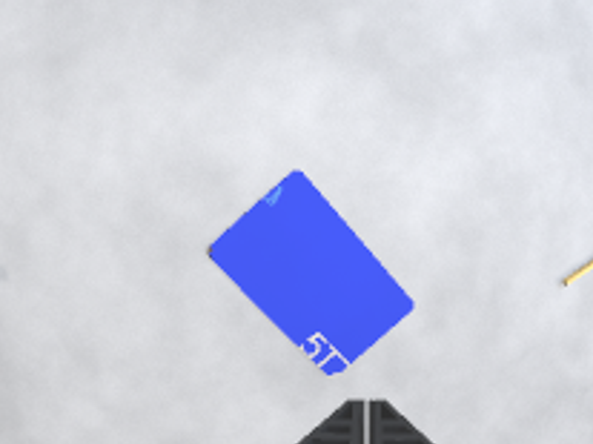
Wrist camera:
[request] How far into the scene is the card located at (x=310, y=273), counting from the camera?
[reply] I'd say 21.7cm.
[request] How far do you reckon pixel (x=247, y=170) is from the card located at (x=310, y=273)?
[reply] Roughly 5.3cm in a straight line.
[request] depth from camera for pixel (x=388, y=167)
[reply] Looks like 21.3cm.
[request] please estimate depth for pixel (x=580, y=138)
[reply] Roughly 22.0cm from the viewpoint.
